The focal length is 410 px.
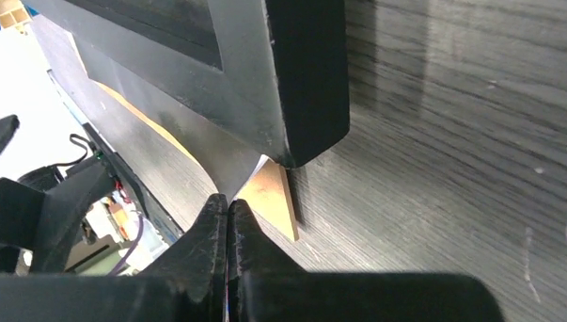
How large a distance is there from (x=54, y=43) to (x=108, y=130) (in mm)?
132

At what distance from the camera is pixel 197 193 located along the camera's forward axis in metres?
0.288

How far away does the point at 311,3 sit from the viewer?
80 mm

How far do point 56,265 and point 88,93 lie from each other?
244 millimetres

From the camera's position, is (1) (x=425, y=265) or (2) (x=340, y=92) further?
(1) (x=425, y=265)

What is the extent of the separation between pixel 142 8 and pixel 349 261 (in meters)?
0.138

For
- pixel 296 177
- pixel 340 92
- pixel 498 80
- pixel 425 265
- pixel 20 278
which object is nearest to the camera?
pixel 20 278

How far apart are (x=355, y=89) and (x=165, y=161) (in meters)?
0.248

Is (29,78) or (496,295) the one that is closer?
(496,295)

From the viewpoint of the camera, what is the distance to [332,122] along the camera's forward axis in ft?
0.325

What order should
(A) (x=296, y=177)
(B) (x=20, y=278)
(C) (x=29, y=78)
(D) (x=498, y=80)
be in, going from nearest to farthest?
(B) (x=20, y=278) < (D) (x=498, y=80) < (A) (x=296, y=177) < (C) (x=29, y=78)

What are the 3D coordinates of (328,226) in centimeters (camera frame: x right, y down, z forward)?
(1.6, 2.4, 15.4)

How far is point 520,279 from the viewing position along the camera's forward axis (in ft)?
0.313

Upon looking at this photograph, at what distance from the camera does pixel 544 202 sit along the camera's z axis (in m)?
0.081

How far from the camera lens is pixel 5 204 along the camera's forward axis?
0.282 meters

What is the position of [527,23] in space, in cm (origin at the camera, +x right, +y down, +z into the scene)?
(3.7, -2.1, 6.6)

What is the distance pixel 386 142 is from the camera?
0.105 m

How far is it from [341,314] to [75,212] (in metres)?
0.297

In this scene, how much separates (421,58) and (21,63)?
31.77 inches

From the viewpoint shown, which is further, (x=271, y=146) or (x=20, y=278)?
(x=271, y=146)

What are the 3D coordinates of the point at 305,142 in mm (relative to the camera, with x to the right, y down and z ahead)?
(5, -4, 96)

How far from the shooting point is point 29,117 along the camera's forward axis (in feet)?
2.440

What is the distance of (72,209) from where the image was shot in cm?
28.6
